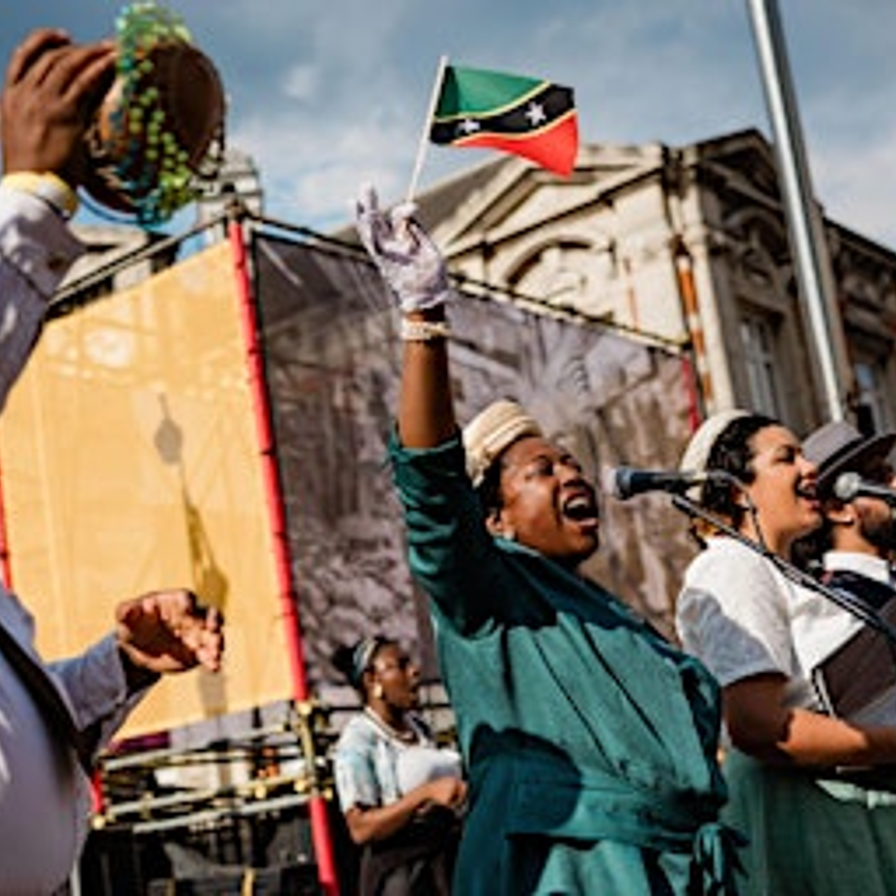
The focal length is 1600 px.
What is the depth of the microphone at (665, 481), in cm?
395.3
